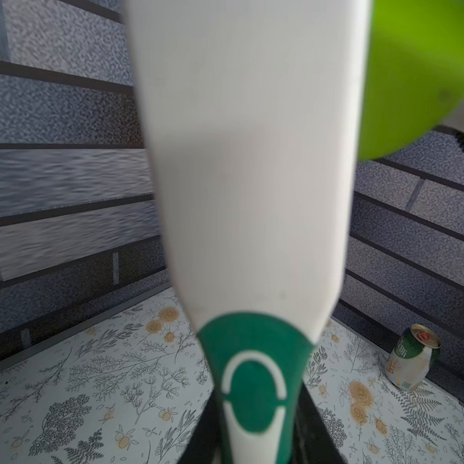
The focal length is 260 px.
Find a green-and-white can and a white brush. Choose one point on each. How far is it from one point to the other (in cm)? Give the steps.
Green-and-white can: pixel (413, 357), depth ≈ 48.7 cm
White brush: pixel (250, 160), depth ≈ 4.5 cm
Gap in the image plane ≈ 37.6 cm
Depth gap = 48.7 - 4.5 = 44.2 cm
Total distance = √(gap in the image plane² + depth gap²) = √(37.6² + 44.2²) = 58.0 cm
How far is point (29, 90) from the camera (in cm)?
31.8
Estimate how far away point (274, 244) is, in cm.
4.9
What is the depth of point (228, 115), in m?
0.044
